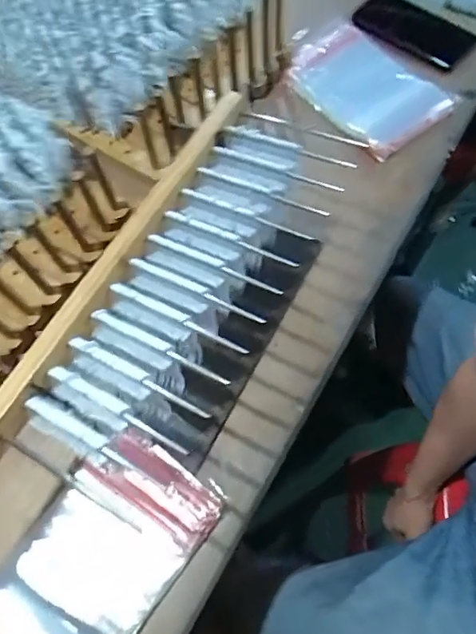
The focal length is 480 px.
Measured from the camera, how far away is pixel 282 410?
0.488 m

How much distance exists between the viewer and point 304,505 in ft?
3.604

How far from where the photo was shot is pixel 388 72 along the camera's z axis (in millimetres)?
665

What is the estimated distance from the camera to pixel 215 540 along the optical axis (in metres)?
0.439

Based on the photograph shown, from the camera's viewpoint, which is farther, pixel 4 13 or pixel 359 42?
pixel 359 42

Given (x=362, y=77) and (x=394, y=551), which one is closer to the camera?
(x=394, y=551)

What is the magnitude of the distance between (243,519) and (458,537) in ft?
0.936

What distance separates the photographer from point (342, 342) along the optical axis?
1.696ft

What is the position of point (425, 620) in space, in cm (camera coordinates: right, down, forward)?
(19.4, 31.4, 49.9)

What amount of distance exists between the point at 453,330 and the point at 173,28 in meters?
0.561

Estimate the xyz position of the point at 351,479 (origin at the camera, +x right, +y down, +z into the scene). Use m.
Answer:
(0.260, 0.374, 1.109)

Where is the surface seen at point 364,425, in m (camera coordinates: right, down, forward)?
(0.305, 0.263, 1.162)

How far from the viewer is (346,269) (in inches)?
21.57

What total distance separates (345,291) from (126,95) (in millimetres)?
366

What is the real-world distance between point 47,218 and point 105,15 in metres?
0.259

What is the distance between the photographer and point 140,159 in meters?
0.605

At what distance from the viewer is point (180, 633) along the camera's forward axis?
416mm

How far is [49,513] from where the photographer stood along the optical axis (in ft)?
1.437

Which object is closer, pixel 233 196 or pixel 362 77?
pixel 233 196

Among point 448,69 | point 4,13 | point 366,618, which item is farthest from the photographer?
point 448,69

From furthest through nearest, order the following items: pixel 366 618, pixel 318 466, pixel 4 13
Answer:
1. pixel 318 466
2. pixel 4 13
3. pixel 366 618

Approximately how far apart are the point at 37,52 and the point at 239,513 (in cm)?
56.0

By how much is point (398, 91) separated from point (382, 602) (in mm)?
629
